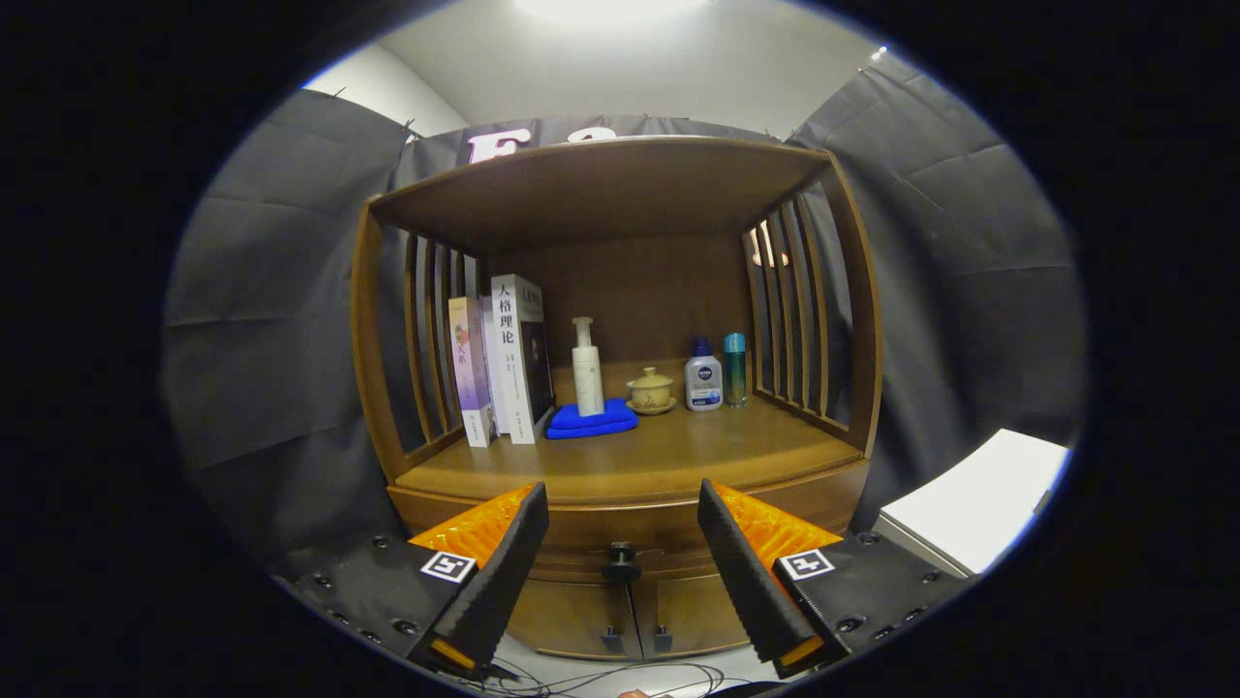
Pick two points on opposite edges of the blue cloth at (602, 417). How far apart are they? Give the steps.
Actual size ≈ 12.2 cm
Endpoints: (551, 424), (633, 413)
Size in pixels = √((633 - 551)² + (424 - 413)²) = 83 px
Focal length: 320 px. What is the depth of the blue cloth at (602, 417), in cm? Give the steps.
Distance = focal length · actual size / size in pixels = 320 · 12.2 / 83 = 47.0 cm
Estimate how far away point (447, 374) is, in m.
0.43
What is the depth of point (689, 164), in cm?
28.4
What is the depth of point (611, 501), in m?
0.27
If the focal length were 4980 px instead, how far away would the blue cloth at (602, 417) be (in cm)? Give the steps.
Distance = focal length · actual size / size in pixels = 4980 · 12.2 / 83 = 732.0 cm
